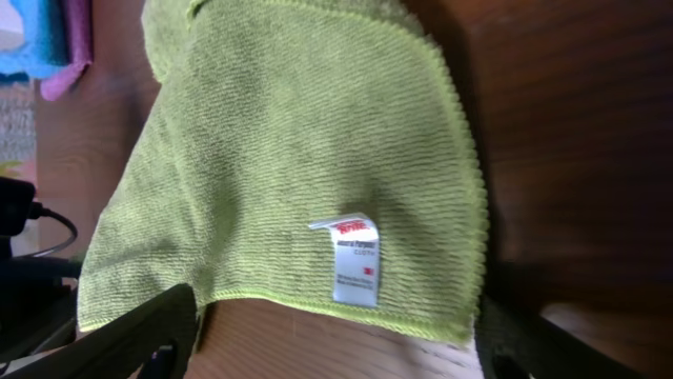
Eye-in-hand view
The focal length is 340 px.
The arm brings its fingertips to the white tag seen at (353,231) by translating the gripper 0 inches to the right, 0 inches up and 1 inch forward.
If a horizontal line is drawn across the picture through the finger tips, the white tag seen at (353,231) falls above it.
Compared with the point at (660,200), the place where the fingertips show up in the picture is lower.
